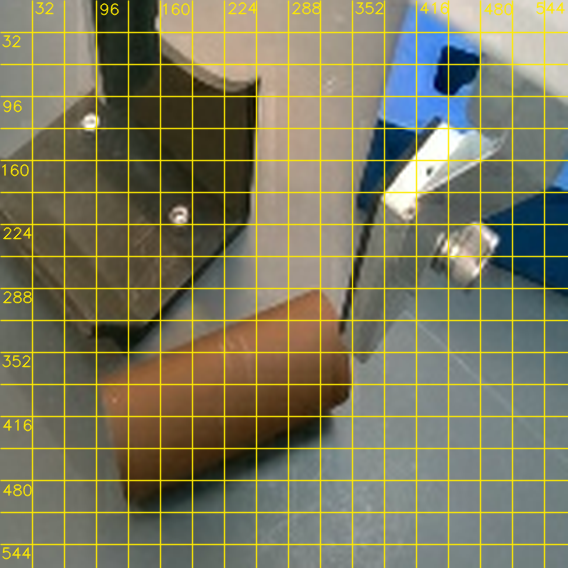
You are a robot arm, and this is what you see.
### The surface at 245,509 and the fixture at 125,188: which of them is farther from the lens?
The fixture at 125,188.

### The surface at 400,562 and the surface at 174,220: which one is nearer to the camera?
The surface at 400,562.

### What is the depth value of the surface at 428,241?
0.111 m.

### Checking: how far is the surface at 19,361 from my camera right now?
0.250 m.

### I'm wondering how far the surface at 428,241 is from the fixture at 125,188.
0.219 m.

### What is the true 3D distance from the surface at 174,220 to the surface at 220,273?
0.032 m.

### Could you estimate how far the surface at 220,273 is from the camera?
0.287 m.

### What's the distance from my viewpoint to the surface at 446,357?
0.281 m.

